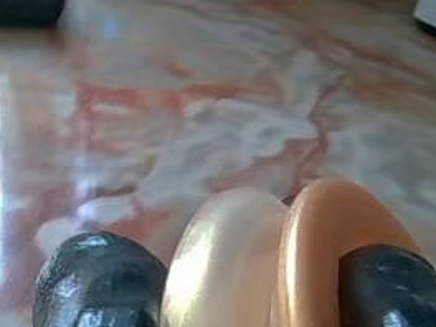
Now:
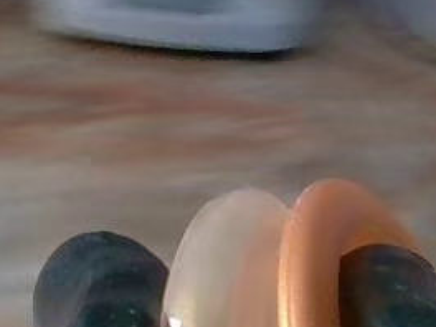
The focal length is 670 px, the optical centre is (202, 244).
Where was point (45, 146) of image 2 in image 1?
[425, 112]
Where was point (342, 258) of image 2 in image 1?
on the gripper
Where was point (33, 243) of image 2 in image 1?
[429, 179]
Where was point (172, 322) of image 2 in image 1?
moved
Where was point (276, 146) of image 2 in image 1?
out of view
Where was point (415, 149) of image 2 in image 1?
out of view
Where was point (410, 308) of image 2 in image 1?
on the gripper
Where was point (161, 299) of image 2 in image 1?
on the gripper
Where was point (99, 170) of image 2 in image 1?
out of view
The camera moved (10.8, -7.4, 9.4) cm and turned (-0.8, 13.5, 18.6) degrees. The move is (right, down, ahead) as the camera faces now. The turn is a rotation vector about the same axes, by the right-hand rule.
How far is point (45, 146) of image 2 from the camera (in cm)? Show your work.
Same point in image 1: (425, 112)
Lens distortion: small
Without the rotation = (425, 112) rotated by (0.8, -13.5, -18.6) degrees = (210, 71)
Disparity in x = 210 - 45 = 165 px
Pixels from centre = 210 - 202 = 8 px
Depth = (focal length * move right - pixels from centre * move ahead) / disparity = (670 * 10.8 - 8 * 9.4) / 165 = (7236 - 75.2) / 165 = 7160.8 / 165 = 43.4 cm
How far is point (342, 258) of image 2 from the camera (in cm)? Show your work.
Same point in image 1: it moves with the camera, so can't triangulate
Estimated depth ~ 8.6 cm
